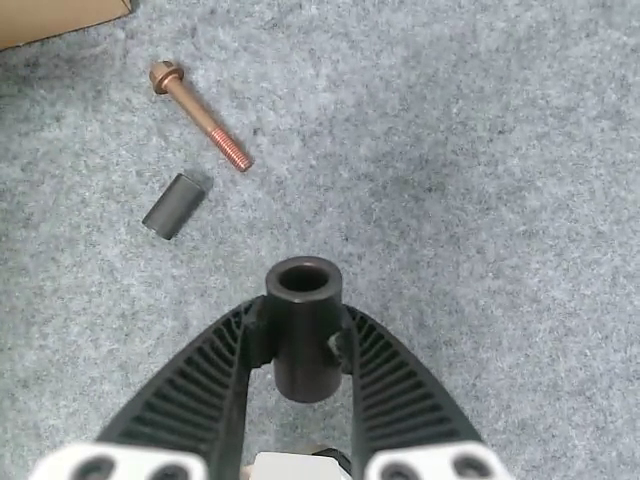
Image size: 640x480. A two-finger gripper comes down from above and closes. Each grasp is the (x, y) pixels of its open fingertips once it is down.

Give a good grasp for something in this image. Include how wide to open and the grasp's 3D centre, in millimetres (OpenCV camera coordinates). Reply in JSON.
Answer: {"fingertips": [[184, 141], [225, 102]], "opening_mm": 33, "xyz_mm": [-72, -69, 262]}

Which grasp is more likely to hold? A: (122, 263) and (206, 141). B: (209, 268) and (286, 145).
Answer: A

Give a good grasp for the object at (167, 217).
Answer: [[148, 189], [206, 228]]

